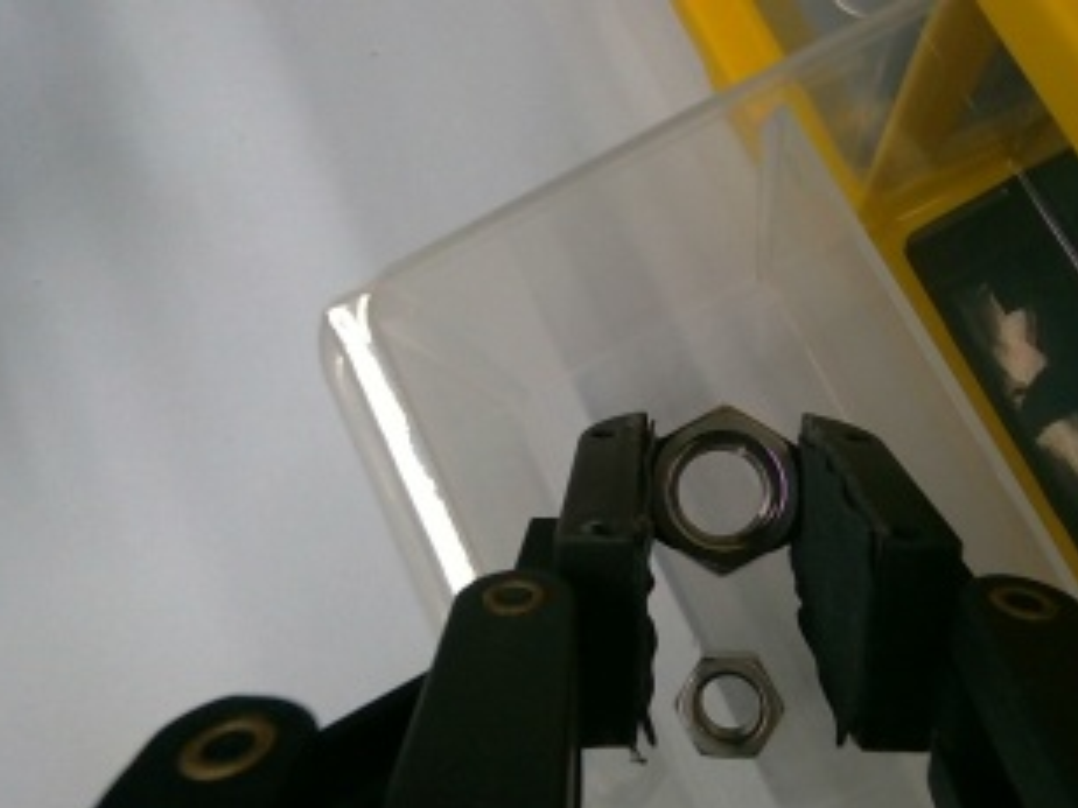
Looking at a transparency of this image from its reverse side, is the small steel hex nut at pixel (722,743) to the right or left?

left

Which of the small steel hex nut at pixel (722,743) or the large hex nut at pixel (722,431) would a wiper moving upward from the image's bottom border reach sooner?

the small steel hex nut

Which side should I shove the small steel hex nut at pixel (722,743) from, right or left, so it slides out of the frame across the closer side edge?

left

